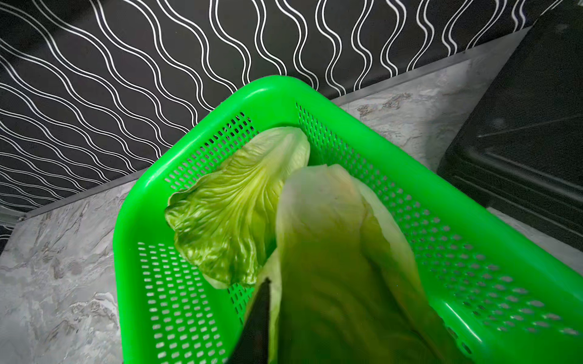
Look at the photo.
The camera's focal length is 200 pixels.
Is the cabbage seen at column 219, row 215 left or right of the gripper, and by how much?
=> 5.6 centimetres left.
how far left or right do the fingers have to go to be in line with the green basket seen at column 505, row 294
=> I'd say 13.7 centimetres right.
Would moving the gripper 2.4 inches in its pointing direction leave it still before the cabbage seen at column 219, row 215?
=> yes
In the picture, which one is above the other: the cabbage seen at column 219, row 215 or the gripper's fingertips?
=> In the picture, the cabbage seen at column 219, row 215 is above the gripper's fingertips.
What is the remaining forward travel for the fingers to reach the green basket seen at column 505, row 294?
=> Around 2.2 centimetres forward.
